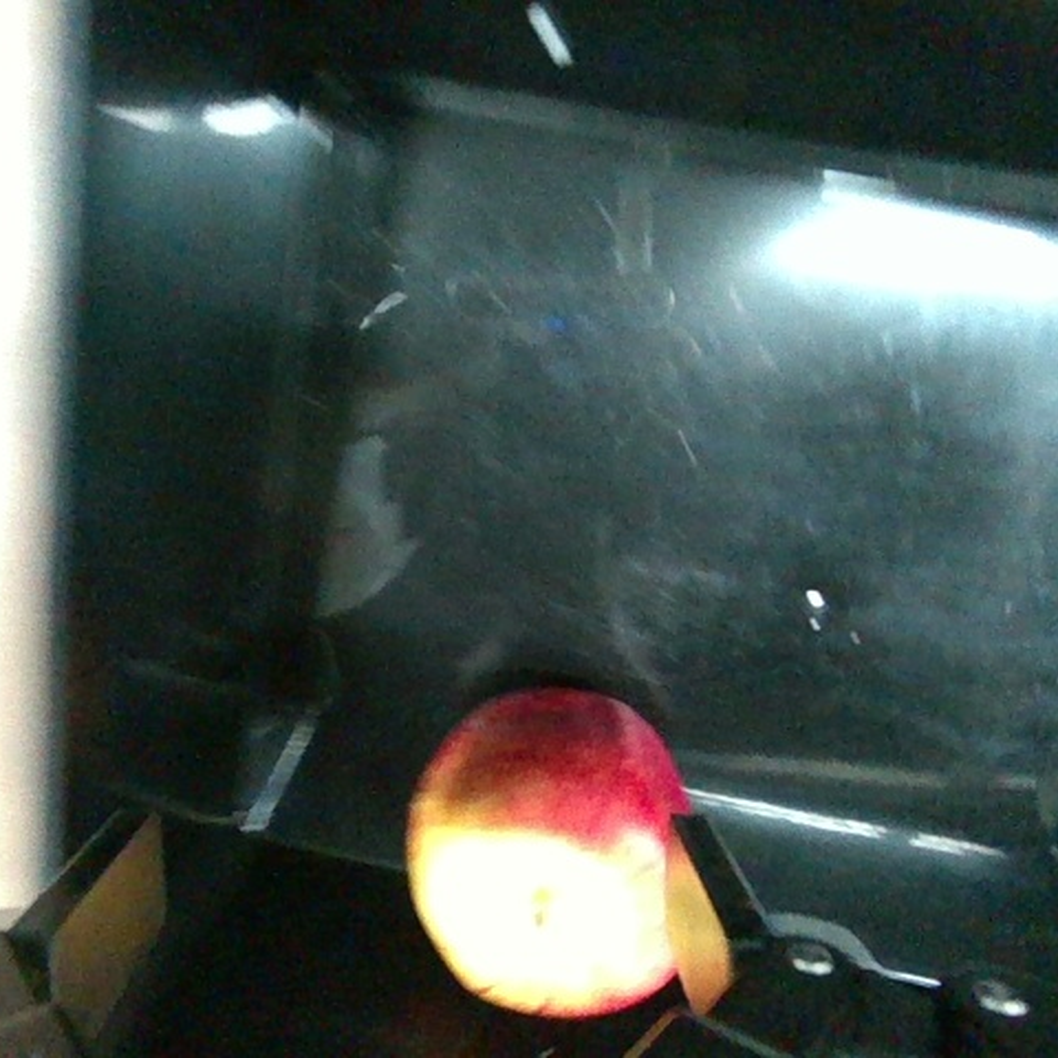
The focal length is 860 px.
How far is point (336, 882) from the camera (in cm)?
26.3
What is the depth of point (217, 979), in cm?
23.5
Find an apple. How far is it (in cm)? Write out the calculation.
Position in the image: (545, 803)
Opposite edges: (532, 1011), (558, 688)
Apparent size = sqrt((558 - 532)^2 + (1011 - 688)^2) = 324 px
Physical size ≈ 7.5 cm
Distance from the camera = focal length * physical size / apparent size = 860 * 7.5 / 324 = 19.9 cm
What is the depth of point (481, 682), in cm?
24.6
